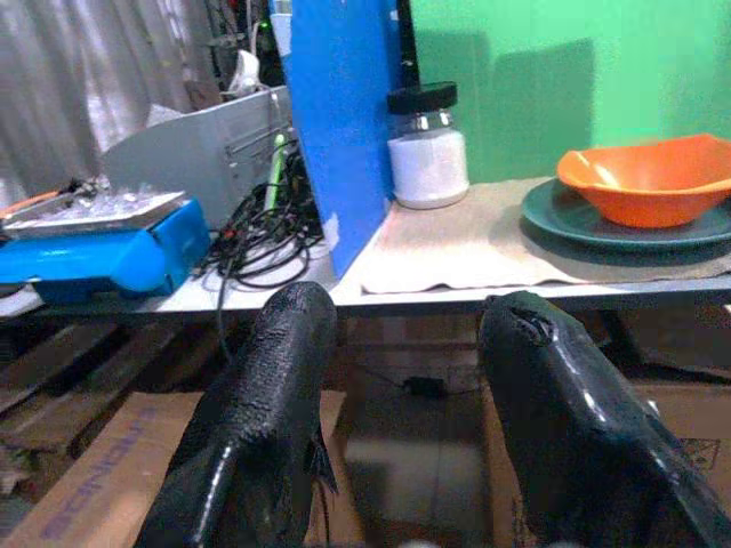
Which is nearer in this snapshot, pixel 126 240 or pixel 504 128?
pixel 126 240

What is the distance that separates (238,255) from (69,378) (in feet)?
1.823

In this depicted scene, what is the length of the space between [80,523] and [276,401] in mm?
642

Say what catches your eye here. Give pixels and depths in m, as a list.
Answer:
- bowl (645, 176): 0.541 m

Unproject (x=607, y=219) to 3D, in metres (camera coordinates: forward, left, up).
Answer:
(0.484, -0.249, 0.058)

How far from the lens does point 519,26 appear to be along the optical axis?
612mm

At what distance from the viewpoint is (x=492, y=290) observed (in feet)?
1.406

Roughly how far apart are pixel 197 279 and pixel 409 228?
0.893ft

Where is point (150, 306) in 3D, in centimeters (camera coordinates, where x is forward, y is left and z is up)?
(52.3, 24.9, -3.6)

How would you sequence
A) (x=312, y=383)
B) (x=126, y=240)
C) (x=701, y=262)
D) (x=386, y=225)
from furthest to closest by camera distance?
1. (x=386, y=225)
2. (x=126, y=240)
3. (x=701, y=262)
4. (x=312, y=383)

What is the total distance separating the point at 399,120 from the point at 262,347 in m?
0.590

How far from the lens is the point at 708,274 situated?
39.1 centimetres

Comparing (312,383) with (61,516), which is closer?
(312,383)

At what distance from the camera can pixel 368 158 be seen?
578 mm

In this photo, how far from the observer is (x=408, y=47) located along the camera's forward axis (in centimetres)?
68.2

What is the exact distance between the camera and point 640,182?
1.774ft

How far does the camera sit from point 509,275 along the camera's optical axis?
0.449 metres

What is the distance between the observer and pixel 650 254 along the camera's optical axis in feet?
1.416
